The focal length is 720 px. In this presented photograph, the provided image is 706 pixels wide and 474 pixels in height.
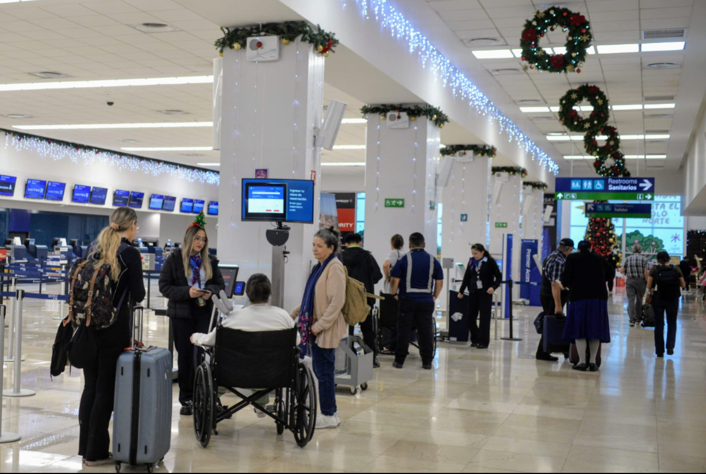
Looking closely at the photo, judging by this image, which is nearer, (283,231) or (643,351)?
(283,231)

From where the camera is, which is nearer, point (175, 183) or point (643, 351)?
point (643, 351)

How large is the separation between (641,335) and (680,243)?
18.9m

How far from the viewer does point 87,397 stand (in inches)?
162

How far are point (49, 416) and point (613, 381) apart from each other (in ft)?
17.4

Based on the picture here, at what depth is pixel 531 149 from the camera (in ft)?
67.6

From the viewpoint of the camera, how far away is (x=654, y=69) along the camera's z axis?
1180 cm

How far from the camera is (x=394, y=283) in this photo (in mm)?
7992

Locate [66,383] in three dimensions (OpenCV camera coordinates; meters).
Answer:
(-2.58, 1.32, 6.51)

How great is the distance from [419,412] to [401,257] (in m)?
2.51

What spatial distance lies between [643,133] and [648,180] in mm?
2804

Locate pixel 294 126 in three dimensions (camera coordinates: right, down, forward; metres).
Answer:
(-0.59, -1.11, 7.28)

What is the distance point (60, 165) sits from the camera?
19.9 metres

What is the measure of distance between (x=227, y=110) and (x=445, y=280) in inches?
356

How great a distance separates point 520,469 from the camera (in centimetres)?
413

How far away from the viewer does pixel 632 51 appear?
427 inches

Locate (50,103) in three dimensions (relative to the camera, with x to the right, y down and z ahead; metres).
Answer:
(-5.98, -2.64, 14.28)

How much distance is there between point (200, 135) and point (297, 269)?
11770 millimetres

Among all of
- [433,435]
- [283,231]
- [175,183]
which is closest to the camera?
[433,435]

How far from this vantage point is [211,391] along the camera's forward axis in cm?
435

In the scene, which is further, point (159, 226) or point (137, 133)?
point (159, 226)

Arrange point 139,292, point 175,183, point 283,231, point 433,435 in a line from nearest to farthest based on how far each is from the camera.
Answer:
1. point 139,292
2. point 433,435
3. point 283,231
4. point 175,183

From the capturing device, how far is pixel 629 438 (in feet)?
16.2
